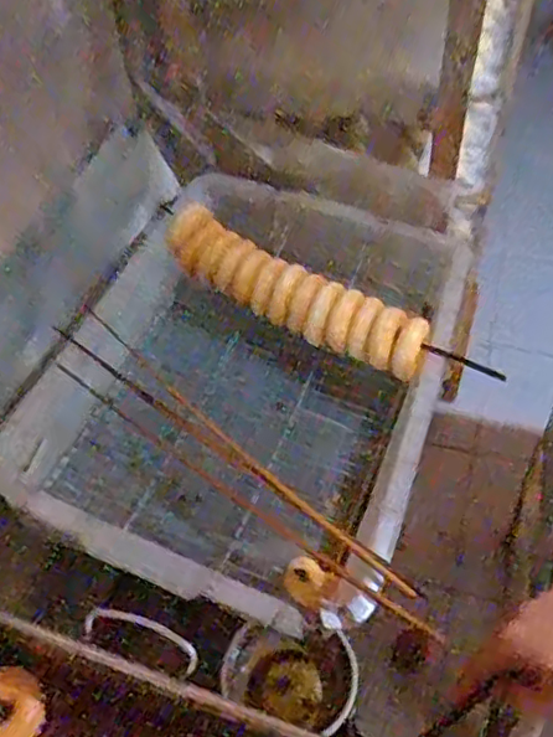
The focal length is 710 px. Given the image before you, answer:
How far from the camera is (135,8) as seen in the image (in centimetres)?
107.9

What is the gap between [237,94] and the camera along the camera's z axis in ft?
3.687

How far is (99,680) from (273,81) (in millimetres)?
844

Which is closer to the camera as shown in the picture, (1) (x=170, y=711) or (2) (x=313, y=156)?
(1) (x=170, y=711)

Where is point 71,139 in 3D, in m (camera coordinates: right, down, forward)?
(-0.290, -0.323, 1.002)

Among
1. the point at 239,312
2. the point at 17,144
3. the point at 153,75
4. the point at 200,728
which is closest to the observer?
the point at 200,728

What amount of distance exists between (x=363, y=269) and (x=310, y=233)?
0.113 meters

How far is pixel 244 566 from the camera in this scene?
34.67 inches

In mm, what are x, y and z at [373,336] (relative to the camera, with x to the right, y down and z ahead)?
(135, -44, 988)

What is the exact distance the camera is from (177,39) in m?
1.091

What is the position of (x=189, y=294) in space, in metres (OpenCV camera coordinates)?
(-0.132, -0.111, 1.069)

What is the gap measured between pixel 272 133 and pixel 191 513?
0.629m

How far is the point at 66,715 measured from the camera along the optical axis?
762 millimetres

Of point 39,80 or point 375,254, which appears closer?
point 39,80

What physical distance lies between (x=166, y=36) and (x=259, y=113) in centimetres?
18.1

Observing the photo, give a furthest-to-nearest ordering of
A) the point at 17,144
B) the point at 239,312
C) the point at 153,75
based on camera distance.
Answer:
the point at 153,75 > the point at 239,312 > the point at 17,144

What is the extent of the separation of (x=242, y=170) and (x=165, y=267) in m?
0.277

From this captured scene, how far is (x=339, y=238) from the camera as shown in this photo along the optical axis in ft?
4.073

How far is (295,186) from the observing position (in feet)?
3.969

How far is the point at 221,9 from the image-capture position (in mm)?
997

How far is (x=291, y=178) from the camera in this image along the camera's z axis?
46.87 inches

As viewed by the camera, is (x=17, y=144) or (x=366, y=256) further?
(x=366, y=256)

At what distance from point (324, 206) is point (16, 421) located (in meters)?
0.625
